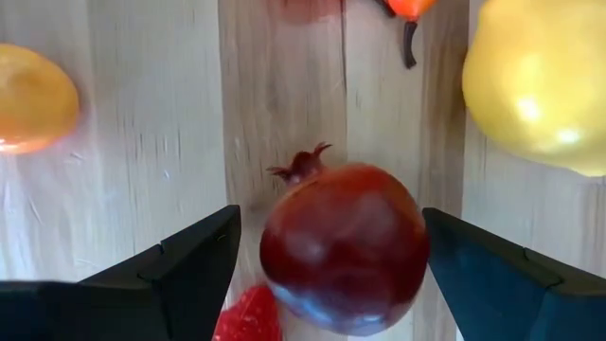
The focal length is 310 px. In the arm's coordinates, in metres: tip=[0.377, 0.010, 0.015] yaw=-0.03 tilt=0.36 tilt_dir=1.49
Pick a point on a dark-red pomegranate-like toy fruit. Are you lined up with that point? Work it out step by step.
Dark-red pomegranate-like toy fruit: pixel (343, 248)
Going straight down, the gripper lands at: (333, 226)
Offset right in the picture: about -0.002 m
Offset up in the picture: about 0.000 m
Picture right, in the arm's axes = (cos(yaw), sin(yaw)) = (cos(-0.03), sin(-0.03)) = (1.000, -0.030)
Picture up, in the arm's axes = (-sin(yaw), cos(yaw)) = (0.030, 1.000)
Move = offset right * picture right + offset up * picture up = -0.002 * (1.000, -0.030) + 0.000 * (0.030, 1.000) = (-0.002, 0.000) m
New position = tip + move = (0.377, 0.010) + (-0.002, 0.000) = (0.375, 0.010) m
Length of the move = sqrt((-0.002)^2 + 0.000^2) = 0.002 m
Lined up (within 0.02 m)? 0.002 < 0.02, so yes
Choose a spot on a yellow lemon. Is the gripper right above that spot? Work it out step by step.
Yellow lemon: pixel (540, 80)
Going straight down, the gripper lands at: (333, 226)
Offset right in the picture: about 0.049 m
Offset up in the picture: about 0.041 m
Picture right, in the arm's axes = (cos(yaw), sin(yaw)) = (cos(-0.03), sin(-0.03)) = (1.000, -0.030)
Picture up, in the arm's axes = (-sin(yaw), cos(yaw)) = (0.030, 1.000)
Move = offset right * picture right + offset up * picture up = 0.049 * (1.000, -0.030) + 0.041 * (0.030, 1.000) = (0.050, 0.040) m
New position = tip + move = (0.377, 0.010) + (0.050, 0.040) = (0.427, 0.050) m
Length of the move = sqrt(0.050^2 + 0.040^2) = 0.064 m
Lined up (within 0.02 m)? 0.064 >= 0.02, so no
